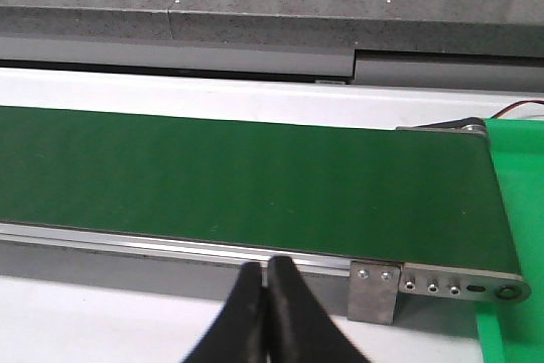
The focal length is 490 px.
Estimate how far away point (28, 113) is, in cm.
49.1
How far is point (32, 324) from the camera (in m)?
0.401
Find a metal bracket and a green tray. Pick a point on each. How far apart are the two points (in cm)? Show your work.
Metal bracket: pixel (373, 289), depth ≈ 35.5 cm
Green tray: pixel (534, 339), depth ≈ 36.3 cm
Difference in the image plane ≈ 12.4 cm
Depth difference = 36.3 - 35.5 = 0.8 cm
Straight-line distance = √(difference in the image plane² + depth difference²) = √(12.4² + 0.8²) = 12.4 cm
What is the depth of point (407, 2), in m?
0.597
